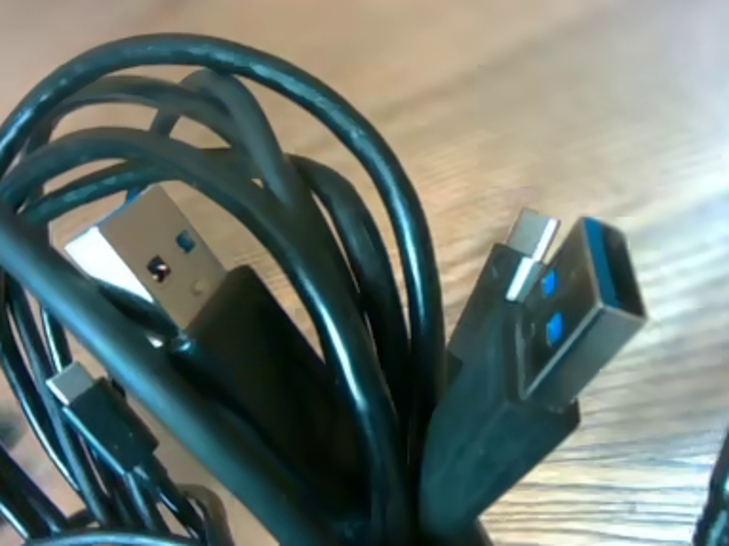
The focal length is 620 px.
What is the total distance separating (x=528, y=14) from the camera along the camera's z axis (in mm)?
307

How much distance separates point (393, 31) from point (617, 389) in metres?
0.234

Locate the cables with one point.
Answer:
(189, 381)

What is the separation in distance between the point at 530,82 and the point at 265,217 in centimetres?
25.3

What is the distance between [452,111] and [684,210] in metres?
0.132

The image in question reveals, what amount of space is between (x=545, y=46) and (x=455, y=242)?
108 millimetres

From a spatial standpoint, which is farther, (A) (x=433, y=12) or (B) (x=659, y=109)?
(A) (x=433, y=12)

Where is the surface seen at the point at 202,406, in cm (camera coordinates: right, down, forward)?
(-2.0, 1.6, 7.7)

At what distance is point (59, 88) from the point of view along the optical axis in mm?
126

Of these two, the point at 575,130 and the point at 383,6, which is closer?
the point at 575,130

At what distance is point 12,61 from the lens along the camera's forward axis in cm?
57.2

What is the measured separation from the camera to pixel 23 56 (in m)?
0.564

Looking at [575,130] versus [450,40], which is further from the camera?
[450,40]

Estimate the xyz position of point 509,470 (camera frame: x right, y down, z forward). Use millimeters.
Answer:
(18, 25, 75)

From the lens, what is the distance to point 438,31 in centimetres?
34.0

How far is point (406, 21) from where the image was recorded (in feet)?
1.162

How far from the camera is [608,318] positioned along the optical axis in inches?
2.58

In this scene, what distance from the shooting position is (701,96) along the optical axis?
255 mm
